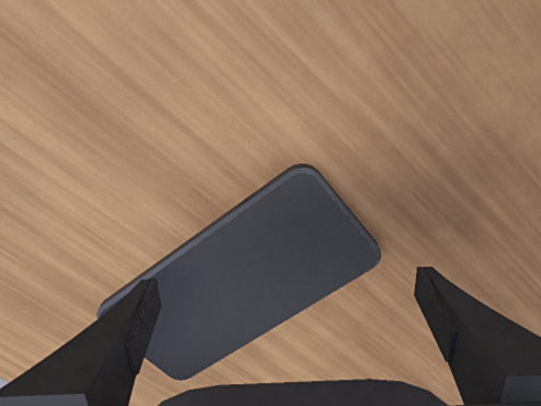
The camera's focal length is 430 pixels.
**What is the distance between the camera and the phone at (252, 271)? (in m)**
0.217 meters

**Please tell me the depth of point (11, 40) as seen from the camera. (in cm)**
17.0 centimeters

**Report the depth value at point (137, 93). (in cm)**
18.1 centimeters

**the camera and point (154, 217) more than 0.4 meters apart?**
No

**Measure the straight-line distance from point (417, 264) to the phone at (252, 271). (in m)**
0.086 meters

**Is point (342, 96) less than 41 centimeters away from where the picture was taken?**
Yes

